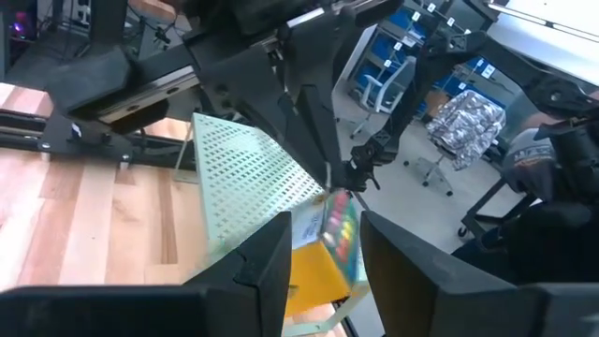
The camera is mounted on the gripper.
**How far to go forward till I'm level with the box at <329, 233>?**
0.9 in

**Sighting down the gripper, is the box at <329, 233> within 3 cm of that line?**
yes

